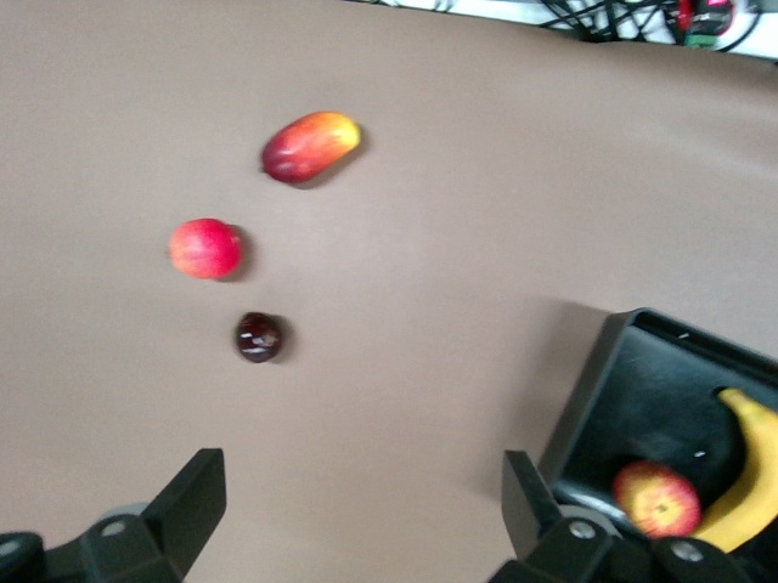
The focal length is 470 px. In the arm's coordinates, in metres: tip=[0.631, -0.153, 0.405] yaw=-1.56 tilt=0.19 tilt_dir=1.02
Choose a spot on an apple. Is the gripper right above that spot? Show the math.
Apple: pixel (658, 498)
Spot straight below the gripper: (440, 352)
Gap right in the image ≈ 0.216 m
Gap up in the image ≈ -0.140 m
Image right, in the arm's axes = (cos(yaw), sin(yaw)) = (cos(-1.56), sin(-1.56)) = (0.011, -1.000)
Image up, in the arm's axes = (-sin(yaw), cos(yaw)) = (1.000, 0.011)
Move = gap right × image right + gap up × image up = 0.216 × (0.011, -1.000) + (-0.140) × (1.000, 0.011) = (-0.138, -0.218) m
Target = tip + move = (0.631, -0.153) + (-0.138, -0.218) = (0.493, -0.371) m
Distance to move = √((-0.138)² + (-0.218)²) = 0.258 m
Lined up (within 0.02 m)? 0.258 ≥ 0.02, so no
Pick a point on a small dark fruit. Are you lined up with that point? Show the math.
Small dark fruit: pixel (258, 333)
Spot straight below the gripper: (440, 352)
Gap right in the image ≈ -0.210 m
Gap up in the image ≈ 0.027 m
Image right, in the arm's axes = (cos(yaw), sin(yaw)) = (cos(-1.56), sin(-1.56)) = (0.011, -1.000)
Image up, in the arm's axes = (-sin(yaw), cos(yaw)) = (1.000, 0.011)
Move = gap right × image right + gap up × image up = -0.210 × (0.011, -1.000) + 0.027 × (1.000, 0.011) = (0.025, 0.210) m
Target = tip + move = (0.631, -0.153) + (0.025, 0.210) = (0.656, 0.057) m
Distance to move = √(0.025² + 0.210²) = 0.211 m
Lined up (within 0.02 m)? 0.211 ≥ 0.02, so no
